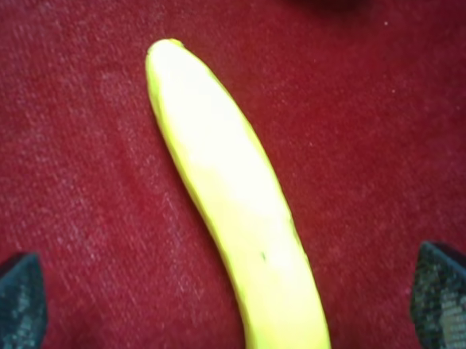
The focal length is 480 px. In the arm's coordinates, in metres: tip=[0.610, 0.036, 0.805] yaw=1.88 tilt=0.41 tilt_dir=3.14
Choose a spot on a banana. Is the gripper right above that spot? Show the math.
Banana: pixel (227, 198)
Spot straight below the gripper: (194, 232)
Error right in the picture ≈ 0.009 m
Error up in the picture ≈ 0.017 m
Picture right, in the arm's axes = (cos(yaw), sin(yaw)) = (cos(1.88), sin(1.88)) = (-0.304, 0.953)
Picture up, in the arm's axes = (-sin(yaw), cos(yaw)) = (-0.953, -0.304)
Move = error right × picture right + error up × picture up = 0.009 × (-0.304, 0.953) + 0.017 × (-0.953, -0.304) = (-0.019, 0.003) m
New position = tip + move = (0.610, 0.036) + (-0.019, 0.003) = (0.591, 0.039) m
Distance to move = √((-0.019)² + 0.003²) = 0.019 m
Lined up (within 0.02 m)? 0.019 < 0.02, so yes
